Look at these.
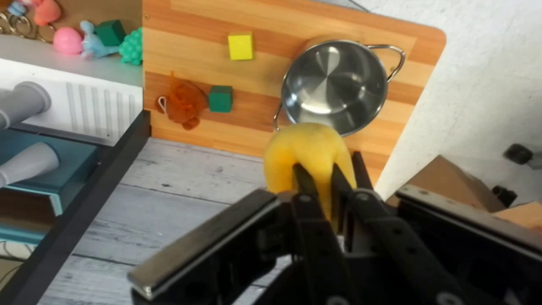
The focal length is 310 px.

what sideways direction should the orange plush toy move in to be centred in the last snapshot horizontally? right
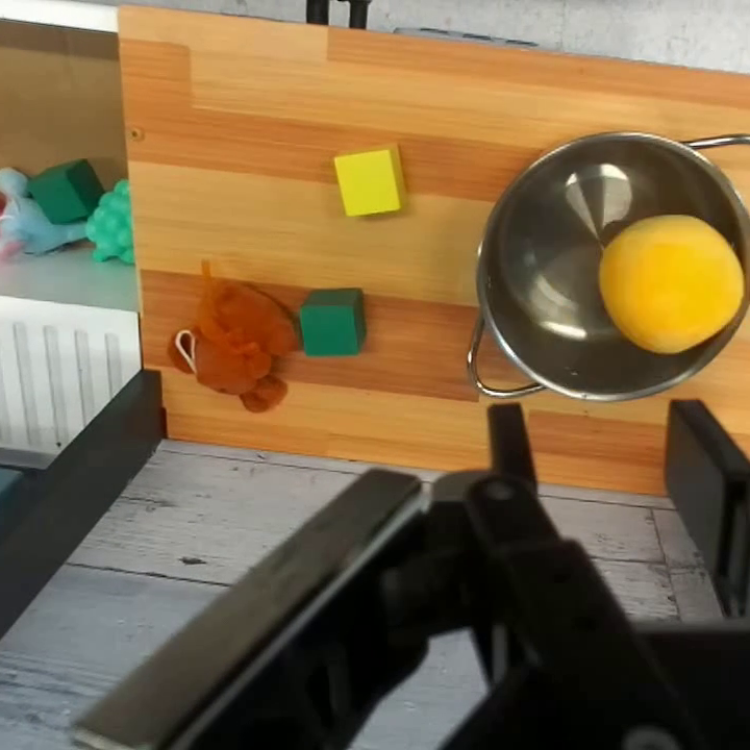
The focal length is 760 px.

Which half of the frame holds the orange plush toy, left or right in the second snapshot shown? left
